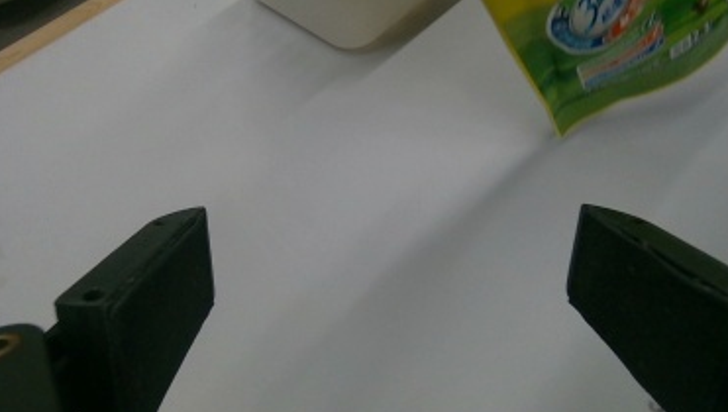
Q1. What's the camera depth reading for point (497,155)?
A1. Approx. 9.5 in.

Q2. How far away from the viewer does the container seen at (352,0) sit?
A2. Approx. 9.8 in.

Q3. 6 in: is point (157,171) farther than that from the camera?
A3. Yes.

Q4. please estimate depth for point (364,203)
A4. Approx. 9.2 in.

